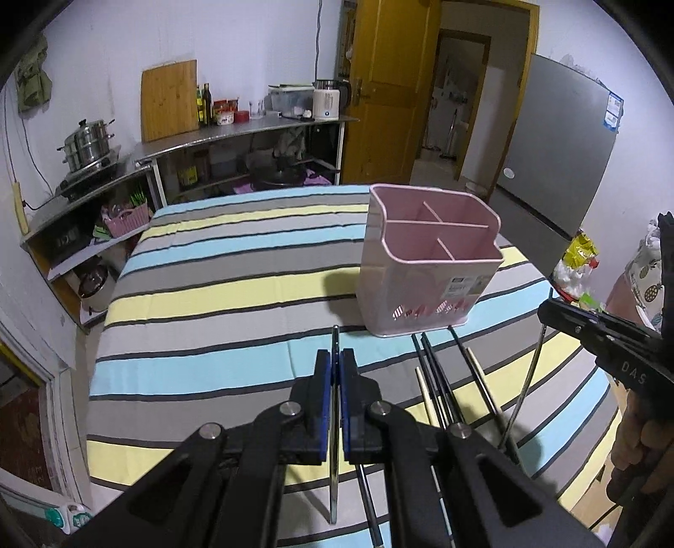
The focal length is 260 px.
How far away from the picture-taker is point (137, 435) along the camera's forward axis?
6.86 inches

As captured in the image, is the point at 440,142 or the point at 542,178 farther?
the point at 440,142

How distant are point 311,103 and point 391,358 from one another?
4.774ft

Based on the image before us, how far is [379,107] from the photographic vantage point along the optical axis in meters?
1.391

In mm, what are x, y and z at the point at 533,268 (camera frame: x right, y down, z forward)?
(396, -42, 401)

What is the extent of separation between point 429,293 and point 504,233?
118.0 centimetres

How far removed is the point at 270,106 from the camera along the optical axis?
1.267 metres

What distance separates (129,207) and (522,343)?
1.328 meters

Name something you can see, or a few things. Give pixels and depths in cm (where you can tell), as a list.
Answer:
- metal chopstick [334,443]
- loose chopsticks [438,380]: 25.4 cm

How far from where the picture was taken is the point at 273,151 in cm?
141.2

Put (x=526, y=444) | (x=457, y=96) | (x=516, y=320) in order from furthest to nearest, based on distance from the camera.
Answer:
(x=457, y=96) > (x=516, y=320) > (x=526, y=444)

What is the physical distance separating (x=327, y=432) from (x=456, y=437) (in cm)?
4.0

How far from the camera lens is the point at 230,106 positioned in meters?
1.122

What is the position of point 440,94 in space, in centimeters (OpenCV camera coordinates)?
(153.4, -278.0, 268.7)

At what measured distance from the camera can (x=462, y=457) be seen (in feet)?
0.173

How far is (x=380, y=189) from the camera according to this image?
0.260 m

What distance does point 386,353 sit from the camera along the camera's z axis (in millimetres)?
276

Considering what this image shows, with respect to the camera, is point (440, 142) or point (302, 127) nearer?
point (302, 127)
